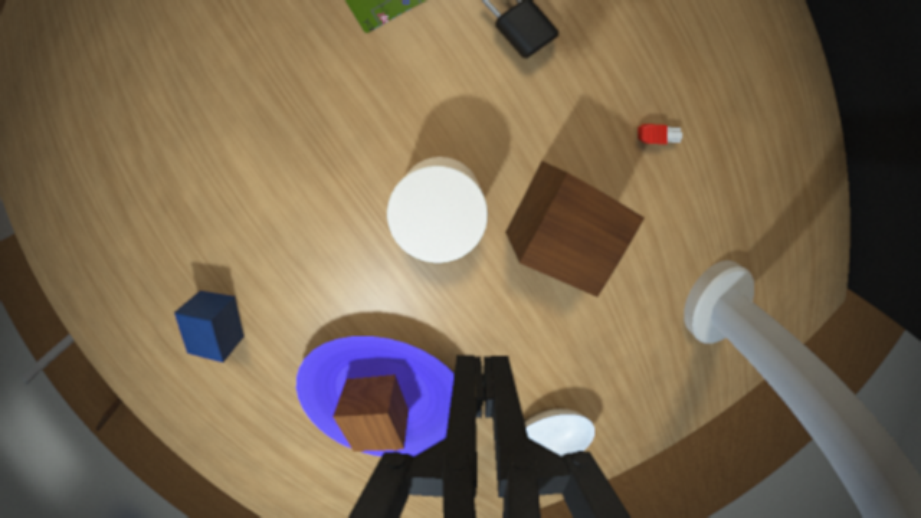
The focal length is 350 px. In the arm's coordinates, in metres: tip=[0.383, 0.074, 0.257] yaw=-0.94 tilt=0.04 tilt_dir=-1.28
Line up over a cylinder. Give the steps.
Cylinder: pixel (438, 210)
Where the gripper would land: (465, 230)
Gap right in the image ~ -0.018 m
Gap up in the image ~ 0.029 m
Image right, in the arm's axes = (cos(yaw), sin(yaw)) = (cos(-0.94), sin(-0.94)) = (0.590, -0.808)
Image up, in the arm's axes = (-sin(yaw), cos(yaw)) = (0.808, 0.590)
Move = gap right * image right + gap up * image up = -0.018 * (0.590, -0.808) + 0.029 * (0.808, 0.590) = (0.013, 0.032) m
Target = tip + move = (0.383, 0.074) + (0.013, 0.032) = (0.396, 0.106) m
Length of the move = sqrt(0.013**2 + 0.032**2) = 0.035 m
Lined up to begin with (within 0.02 m)? 0.035 >= 0.02, so no
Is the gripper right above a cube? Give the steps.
Cube: pixel (572, 229)
Where the gripper would land: (465, 230)
Gap right in the image ~ 0.062 m
Gap up in the image ~ 0.022 m
Image right, in the arm's axes = (cos(yaw), sin(yaw)) = (cos(-0.94), sin(-0.94)) = (0.590, -0.808)
Image up, in the arm's axes = (-sin(yaw), cos(yaw)) = (0.808, 0.590)
Move = gap right * image right + gap up * image up = 0.062 * (0.590, -0.808) + 0.022 * (0.808, 0.590) = (0.054, -0.037) m
Target = tip + move = (0.383, 0.074) + (0.054, -0.037) = (0.437, 0.037) m
Length of the move = sqrt(0.054**2 + (-0.037)**2) = 0.065 m
Lined up (within 0.02 m)? 0.065 >= 0.02, so no
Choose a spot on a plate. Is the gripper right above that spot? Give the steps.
Plate: pixel (373, 361)
Where the gripper would land: (465, 230)
Gap right in the image ~ -0.083 m
Gap up in the image ~ -0.126 m
Image right, in the arm's axes = (cos(yaw), sin(yaw)) = (cos(-0.94), sin(-0.94)) = (0.590, -0.808)
Image up, in the arm's axes = (-sin(yaw), cos(yaw)) = (0.808, 0.590)
Move = gap right * image right + gap up * image up = -0.083 * (0.590, -0.808) + (-0.126) * (0.808, 0.590) = (-0.151, -0.007) m
Target = tip + move = (0.383, 0.074) + (-0.151, -0.007) = (0.232, 0.067) m
Length of the move = sqrt((-0.151)**2 + (-0.007)**2) = 0.151 m
Lined up (within 0.02 m)? 0.151 >= 0.02, so no
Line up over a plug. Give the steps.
Plug: pixel (524, 26)
Where the gripper would land: (465, 230)
Gap right in the image ~ 0.035 m
Gap up in the image ~ 0.150 m
Image right, in the arm's axes = (cos(yaw), sin(yaw)) = (cos(-0.94), sin(-0.94)) = (0.590, -0.808)
Image up, in the arm's axes = (-sin(yaw), cos(yaw)) = (0.808, 0.590)
Move = gap right * image right + gap up * image up = 0.035 * (0.590, -0.808) + 0.150 * (0.808, 0.590) = (0.142, 0.060) m
Target = tip + move = (0.383, 0.074) + (0.142, 0.060) = (0.525, 0.134) m
Length of the move = sqrt(0.142**2 + 0.060**2) = 0.154 m
Lined up to begin with (within 0.02 m)? 0.154 >= 0.02, so no
